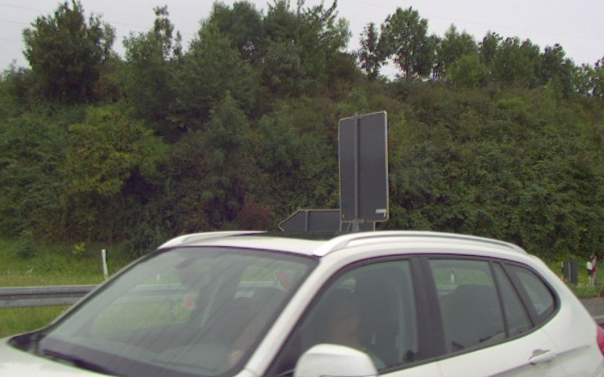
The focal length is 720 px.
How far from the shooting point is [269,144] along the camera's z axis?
35046mm

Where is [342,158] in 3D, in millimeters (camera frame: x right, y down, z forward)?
(770, -571, 14867)

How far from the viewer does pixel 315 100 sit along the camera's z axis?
139 feet

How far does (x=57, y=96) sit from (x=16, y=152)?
26.4ft

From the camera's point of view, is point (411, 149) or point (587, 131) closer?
point (411, 149)

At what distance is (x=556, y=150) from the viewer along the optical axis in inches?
1803

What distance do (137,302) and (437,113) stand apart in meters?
44.1

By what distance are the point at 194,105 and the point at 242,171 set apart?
5013 millimetres

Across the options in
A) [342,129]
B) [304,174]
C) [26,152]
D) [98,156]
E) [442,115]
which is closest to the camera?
[342,129]

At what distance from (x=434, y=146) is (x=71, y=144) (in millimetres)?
18396

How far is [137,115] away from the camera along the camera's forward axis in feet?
124

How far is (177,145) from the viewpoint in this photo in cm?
3545

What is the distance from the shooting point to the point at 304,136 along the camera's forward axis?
35.5m

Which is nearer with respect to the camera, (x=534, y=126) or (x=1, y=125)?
(x=1, y=125)

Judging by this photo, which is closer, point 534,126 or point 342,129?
point 342,129

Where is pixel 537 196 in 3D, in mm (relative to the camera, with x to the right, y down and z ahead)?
(11902, 488, 38640)

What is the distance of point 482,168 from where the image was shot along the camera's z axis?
1522 inches

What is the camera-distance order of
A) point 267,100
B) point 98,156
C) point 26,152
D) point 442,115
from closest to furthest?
point 98,156, point 26,152, point 267,100, point 442,115

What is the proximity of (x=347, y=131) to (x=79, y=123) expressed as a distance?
22239 millimetres

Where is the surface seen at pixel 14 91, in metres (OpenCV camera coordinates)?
(-19.19, -6.28, 46.51)

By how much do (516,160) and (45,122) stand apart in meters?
26.4

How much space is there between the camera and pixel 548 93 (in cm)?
5229

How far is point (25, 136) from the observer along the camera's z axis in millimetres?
38805
